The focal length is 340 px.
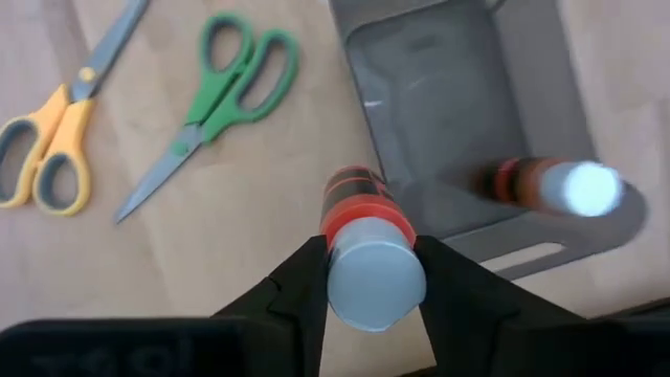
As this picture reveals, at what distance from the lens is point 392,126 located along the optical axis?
257mm

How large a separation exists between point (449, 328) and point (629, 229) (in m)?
0.27

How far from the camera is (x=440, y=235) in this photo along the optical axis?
259 mm

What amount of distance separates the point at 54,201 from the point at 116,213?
0.150 feet

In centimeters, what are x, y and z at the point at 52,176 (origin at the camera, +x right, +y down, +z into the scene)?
(-21.5, -1.0, 25.2)

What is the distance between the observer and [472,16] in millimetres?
256

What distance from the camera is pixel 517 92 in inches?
10.14

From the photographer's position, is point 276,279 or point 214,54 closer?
point 276,279

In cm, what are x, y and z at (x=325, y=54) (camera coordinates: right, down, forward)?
(-0.9, -10.2, 25.5)

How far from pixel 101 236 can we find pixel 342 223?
236mm

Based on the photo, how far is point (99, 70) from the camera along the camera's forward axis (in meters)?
0.25

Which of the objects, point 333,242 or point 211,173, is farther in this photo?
point 211,173

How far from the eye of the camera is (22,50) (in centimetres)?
25.3

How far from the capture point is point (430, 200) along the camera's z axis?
0.26 metres

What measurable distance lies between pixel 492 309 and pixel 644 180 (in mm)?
283

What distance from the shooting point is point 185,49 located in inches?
9.99
